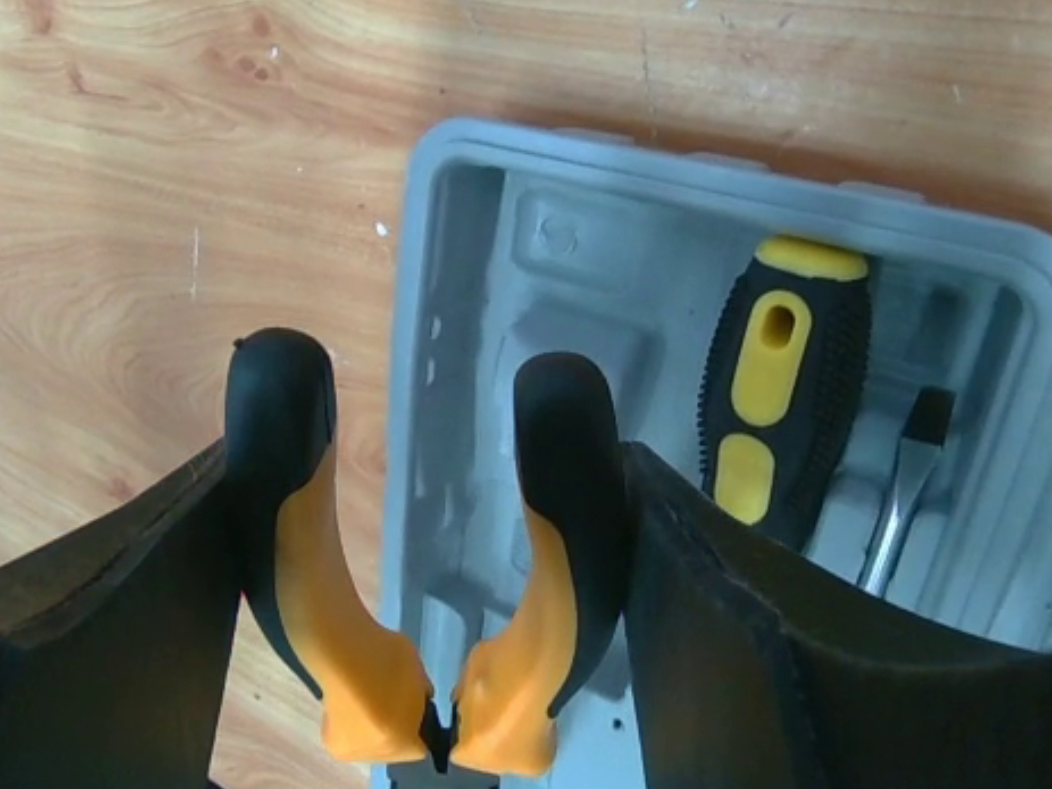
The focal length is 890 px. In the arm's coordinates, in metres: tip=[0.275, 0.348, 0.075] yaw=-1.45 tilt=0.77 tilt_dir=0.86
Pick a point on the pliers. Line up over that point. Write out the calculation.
Pliers: pixel (360, 667)
Going straight down, the gripper lands at: (434, 464)
Error right in the picture ≈ -0.003 m
Error up in the picture ≈ -0.030 m
Picture right, in the arm's axes = (cos(yaw), sin(yaw)) = (cos(-1.45), sin(-1.45)) = (0.121, -0.993)
Picture up, in the arm's axes = (-sin(yaw), cos(yaw)) = (0.993, 0.121)
Move = error right × picture right + error up × picture up = -0.003 × (0.121, -0.993) + (-0.030) × (0.993, 0.121) = (-0.030, -0.001) m
Goal = tip + move = (0.275, 0.348) + (-0.030, -0.001) = (0.245, 0.347) m
Length of the move = √((-0.030)² + (-0.001)²) = 0.030 m
Lined up before the move (within 0.02 m)? 0.030 ≥ 0.02, so no
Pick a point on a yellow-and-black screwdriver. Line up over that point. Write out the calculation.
Yellow-and-black screwdriver: pixel (789, 342)
Going straight down, the gripper lands at: (434, 464)
Error right in the picture ≈ 0.047 m
Error up in the picture ≈ 0.022 m
Picture right, in the arm's axes = (cos(yaw), sin(yaw)) = (cos(-1.45), sin(-1.45)) = (0.121, -0.993)
Picture up, in the arm's axes = (-sin(yaw), cos(yaw)) = (0.993, 0.121)
Move = error right × picture right + error up × picture up = 0.047 × (0.121, -0.993) + 0.022 × (0.993, 0.121) = (0.028, -0.044) m
Goal = tip + move = (0.275, 0.348) + (0.028, -0.044) = (0.303, 0.304) m
Length of the move = √(0.028² + (-0.044)²) = 0.052 m
Lined up before the move (within 0.02 m)? 0.052 ≥ 0.02, so no
